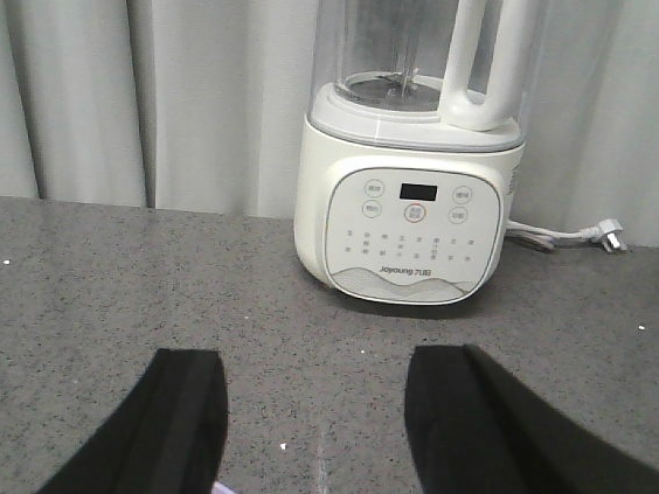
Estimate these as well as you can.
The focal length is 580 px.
For the log: distance between the blender at (410,171) and the spot at (654,157)?
About 36.5 cm.
Which sits further from the lens, the spot at (289,314) or the spot at (626,429)?
That would be the spot at (289,314).
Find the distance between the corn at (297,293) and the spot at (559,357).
The camera can't see the corn from here.
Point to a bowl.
There isn't a bowl in this view.
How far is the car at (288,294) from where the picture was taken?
I can't see the car here.
